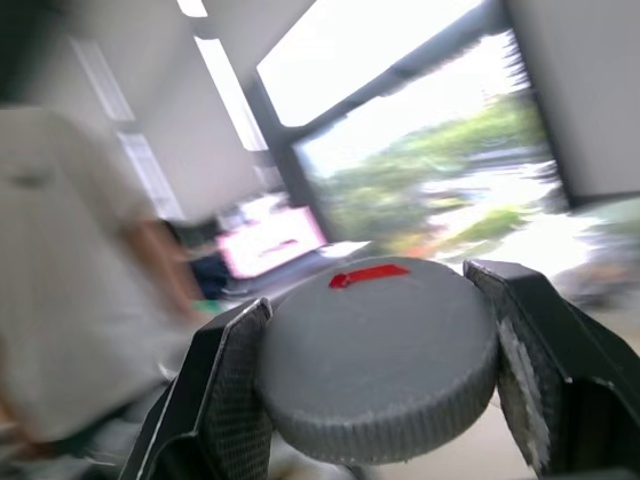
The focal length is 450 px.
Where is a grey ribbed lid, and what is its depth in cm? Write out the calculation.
Location: (378, 367)
Endpoints: (261, 360), (496, 360)
Apparent span = 496 - 261 = 235 px
Physical span ≈ 4.3 cm
Depth = focal length * physical span / apparent span = 450 * 4.3 / 235 = 8.2 cm
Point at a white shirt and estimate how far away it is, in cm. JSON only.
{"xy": [78, 321], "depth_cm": 93.8}
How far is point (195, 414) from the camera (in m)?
0.065
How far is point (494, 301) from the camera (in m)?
0.085
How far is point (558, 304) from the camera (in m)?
0.070
